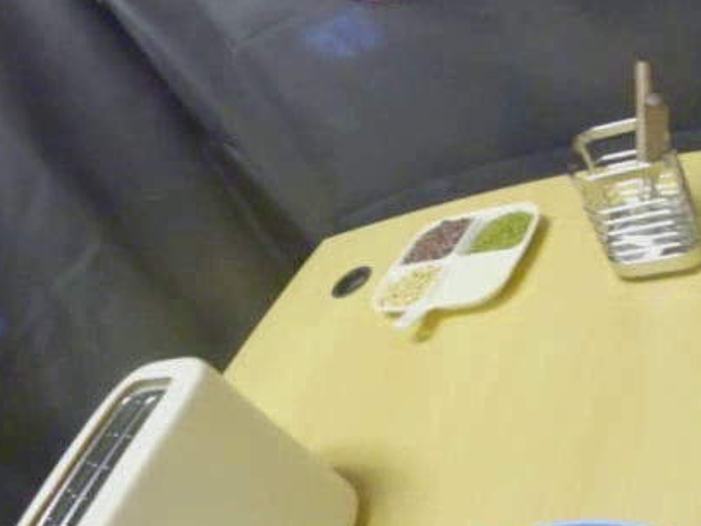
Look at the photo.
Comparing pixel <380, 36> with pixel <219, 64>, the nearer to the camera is pixel <380, 36>.
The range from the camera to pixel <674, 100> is 57.8 centimetres.
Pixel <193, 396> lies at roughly 27.7 centimetres from the camera.
